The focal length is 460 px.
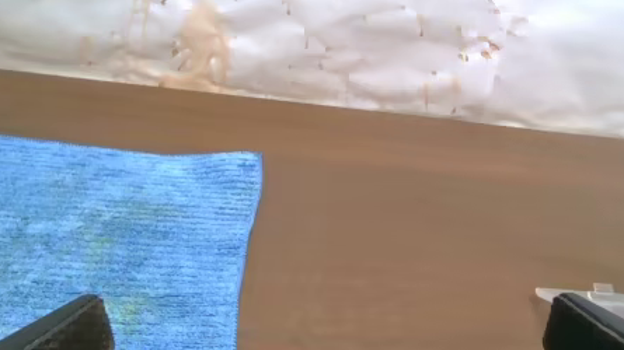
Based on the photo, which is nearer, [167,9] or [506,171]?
[506,171]

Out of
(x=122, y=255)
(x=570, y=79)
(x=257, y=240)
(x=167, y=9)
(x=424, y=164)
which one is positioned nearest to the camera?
(x=122, y=255)

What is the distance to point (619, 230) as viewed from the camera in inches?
17.70

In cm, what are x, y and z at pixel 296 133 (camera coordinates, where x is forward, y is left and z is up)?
(53.8, 1.8, 4.9)

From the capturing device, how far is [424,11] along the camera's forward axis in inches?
22.16

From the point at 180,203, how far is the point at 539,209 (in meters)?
0.354

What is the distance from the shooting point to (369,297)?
339mm

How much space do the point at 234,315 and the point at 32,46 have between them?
490 millimetres

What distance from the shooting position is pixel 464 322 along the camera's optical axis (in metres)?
0.329

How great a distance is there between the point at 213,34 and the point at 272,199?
268 millimetres

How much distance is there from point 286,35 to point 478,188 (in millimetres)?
300

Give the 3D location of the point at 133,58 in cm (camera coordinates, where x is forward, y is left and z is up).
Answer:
(59.1, 23.2, 15.3)

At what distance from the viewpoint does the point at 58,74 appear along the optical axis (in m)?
0.597

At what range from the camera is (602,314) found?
8.1 centimetres

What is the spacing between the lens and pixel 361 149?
52.7cm

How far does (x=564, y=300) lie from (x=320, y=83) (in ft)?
1.777

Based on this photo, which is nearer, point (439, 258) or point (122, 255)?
point (122, 255)

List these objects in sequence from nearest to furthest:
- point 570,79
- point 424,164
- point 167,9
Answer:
point 424,164 → point 167,9 → point 570,79

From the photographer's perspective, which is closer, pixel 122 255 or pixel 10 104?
pixel 122 255

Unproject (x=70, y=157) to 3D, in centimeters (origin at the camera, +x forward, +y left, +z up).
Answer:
(43.7, 23.0, 1.7)

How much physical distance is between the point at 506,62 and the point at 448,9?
0.366 feet

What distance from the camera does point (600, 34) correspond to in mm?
578

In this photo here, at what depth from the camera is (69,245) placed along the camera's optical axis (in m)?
0.342
